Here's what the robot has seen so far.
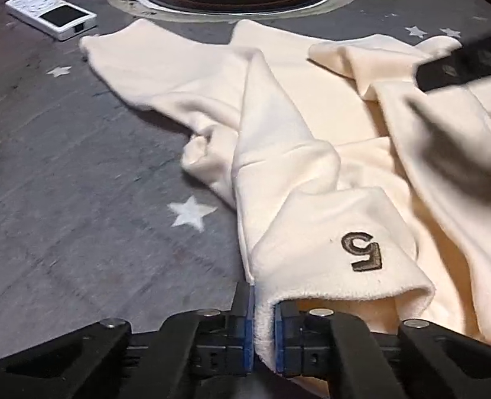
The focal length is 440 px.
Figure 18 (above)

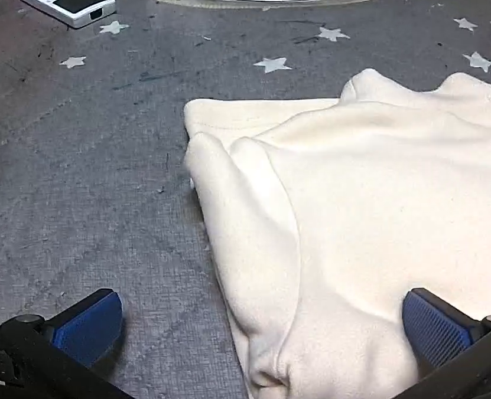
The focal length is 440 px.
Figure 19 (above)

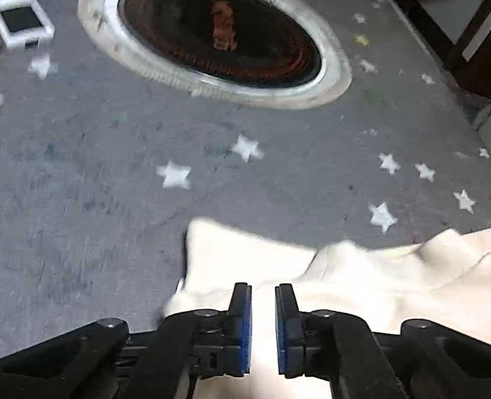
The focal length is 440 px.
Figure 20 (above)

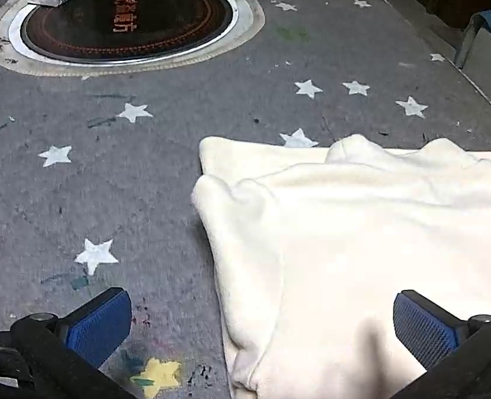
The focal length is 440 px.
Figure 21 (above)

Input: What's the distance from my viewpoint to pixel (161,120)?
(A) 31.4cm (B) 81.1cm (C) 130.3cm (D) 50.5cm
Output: A
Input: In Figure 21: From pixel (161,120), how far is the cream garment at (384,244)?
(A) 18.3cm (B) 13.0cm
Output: A
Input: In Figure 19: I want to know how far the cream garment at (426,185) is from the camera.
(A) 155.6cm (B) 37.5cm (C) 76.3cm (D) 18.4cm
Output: D
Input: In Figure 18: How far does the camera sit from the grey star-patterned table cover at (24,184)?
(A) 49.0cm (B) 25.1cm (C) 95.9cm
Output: B
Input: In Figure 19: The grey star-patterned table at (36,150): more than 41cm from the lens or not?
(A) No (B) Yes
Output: A
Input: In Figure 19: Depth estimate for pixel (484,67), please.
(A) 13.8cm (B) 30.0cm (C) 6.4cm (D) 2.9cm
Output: B
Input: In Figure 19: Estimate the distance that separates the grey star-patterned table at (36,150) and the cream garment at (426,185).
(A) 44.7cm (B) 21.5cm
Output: B
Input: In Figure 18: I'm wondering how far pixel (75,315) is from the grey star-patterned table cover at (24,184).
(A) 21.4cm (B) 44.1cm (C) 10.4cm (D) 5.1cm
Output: C
